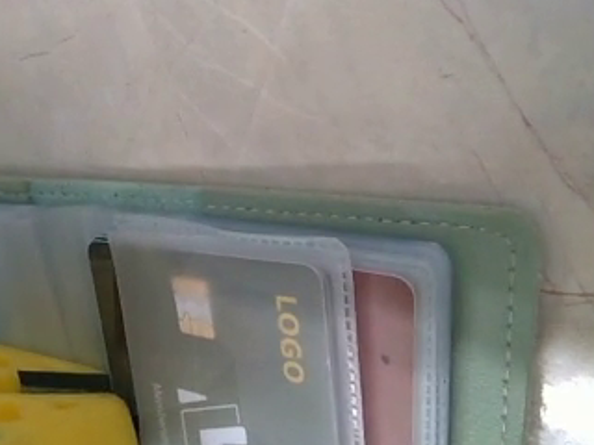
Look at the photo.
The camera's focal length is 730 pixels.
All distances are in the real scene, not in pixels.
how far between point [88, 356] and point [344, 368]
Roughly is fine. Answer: 63 millimeters.
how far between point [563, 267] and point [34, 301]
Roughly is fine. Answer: 107 millimeters.
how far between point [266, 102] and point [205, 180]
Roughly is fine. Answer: 20 millimeters.
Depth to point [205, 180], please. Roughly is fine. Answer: 134 millimeters.
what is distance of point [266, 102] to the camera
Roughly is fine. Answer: 123 millimeters.
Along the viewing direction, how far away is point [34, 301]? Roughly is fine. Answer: 155 millimeters.
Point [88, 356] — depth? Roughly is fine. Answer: 152 millimeters.
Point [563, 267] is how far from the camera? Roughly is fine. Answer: 108 millimeters.
